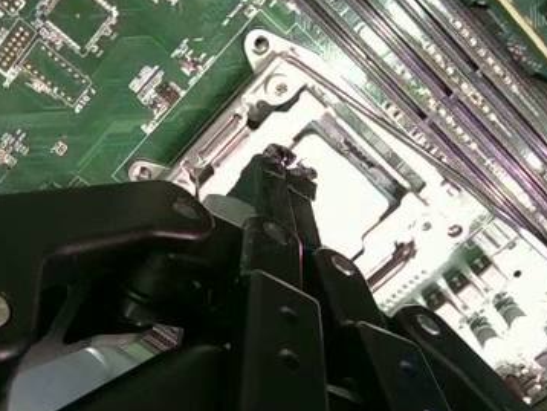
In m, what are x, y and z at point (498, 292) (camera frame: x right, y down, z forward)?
(0.083, 0.032, 0.228)

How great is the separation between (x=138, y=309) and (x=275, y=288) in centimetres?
2.6

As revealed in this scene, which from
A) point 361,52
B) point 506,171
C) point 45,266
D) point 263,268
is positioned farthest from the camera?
point 506,171

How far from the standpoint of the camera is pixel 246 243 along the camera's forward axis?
118mm

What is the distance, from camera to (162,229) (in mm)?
105

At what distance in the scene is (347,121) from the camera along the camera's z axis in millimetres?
194

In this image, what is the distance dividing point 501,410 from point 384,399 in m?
0.027

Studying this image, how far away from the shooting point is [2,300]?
0.237ft

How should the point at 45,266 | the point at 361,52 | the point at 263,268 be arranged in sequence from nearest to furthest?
the point at 45,266 < the point at 263,268 < the point at 361,52

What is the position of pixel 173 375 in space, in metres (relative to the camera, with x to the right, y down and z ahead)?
(-0.014, 0.023, 0.081)

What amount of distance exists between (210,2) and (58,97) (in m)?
0.055

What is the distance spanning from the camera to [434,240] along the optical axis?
215 millimetres

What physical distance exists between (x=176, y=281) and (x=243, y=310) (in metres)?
0.021

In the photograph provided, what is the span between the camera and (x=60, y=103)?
18.6 cm

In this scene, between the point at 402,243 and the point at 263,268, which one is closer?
the point at 263,268

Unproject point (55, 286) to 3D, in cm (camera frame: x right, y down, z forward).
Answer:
(-3.3, 1.2, 8.9)

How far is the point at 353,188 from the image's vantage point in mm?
198

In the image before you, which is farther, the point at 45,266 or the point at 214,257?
the point at 214,257

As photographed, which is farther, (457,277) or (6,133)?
(457,277)

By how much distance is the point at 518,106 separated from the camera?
0.195 metres

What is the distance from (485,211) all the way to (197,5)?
0.388ft

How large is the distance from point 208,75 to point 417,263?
0.326ft

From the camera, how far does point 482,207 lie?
213mm
